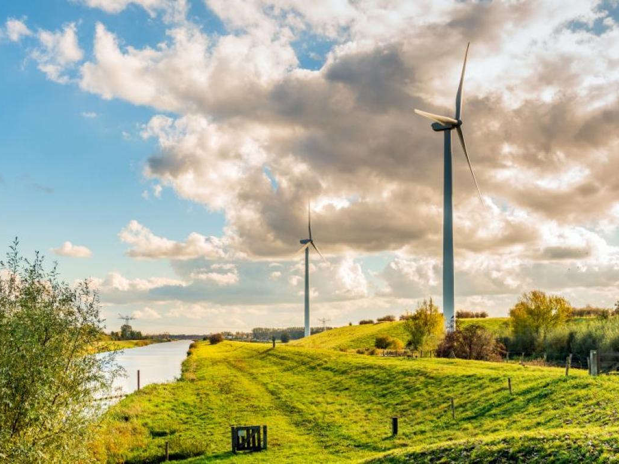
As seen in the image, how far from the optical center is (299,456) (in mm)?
39434

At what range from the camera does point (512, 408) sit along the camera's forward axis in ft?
138

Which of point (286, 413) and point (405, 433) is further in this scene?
point (286, 413)

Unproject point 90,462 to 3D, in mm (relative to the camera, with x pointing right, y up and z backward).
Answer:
(-11457, -12026, -29532)

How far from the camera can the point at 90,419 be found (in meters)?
28.4

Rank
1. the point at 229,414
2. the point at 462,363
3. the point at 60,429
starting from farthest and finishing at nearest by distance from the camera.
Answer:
the point at 462,363
the point at 229,414
the point at 60,429

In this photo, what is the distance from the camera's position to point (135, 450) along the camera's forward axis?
144 feet

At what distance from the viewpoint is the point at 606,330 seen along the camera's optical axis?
80697 millimetres

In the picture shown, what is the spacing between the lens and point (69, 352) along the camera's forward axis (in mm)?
28825

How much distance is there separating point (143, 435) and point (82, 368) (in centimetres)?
2219

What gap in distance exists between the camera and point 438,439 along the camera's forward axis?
3955 cm

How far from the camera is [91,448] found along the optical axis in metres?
37.0

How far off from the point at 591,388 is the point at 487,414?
284 inches

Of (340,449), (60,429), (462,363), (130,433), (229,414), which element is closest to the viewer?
(60,429)

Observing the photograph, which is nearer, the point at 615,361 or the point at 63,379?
the point at 63,379

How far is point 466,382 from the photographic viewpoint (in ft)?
173

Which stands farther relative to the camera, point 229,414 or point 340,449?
point 229,414

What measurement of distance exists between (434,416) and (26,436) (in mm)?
30970

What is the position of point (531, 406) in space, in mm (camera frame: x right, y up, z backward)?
(15429, -12207, -41330)

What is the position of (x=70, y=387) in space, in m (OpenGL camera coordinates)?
(-11.92, -7.73, -28.13)

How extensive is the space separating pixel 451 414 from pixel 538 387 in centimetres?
697

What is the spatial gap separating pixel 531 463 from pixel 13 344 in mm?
23544

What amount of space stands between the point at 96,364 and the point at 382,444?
21.2 meters
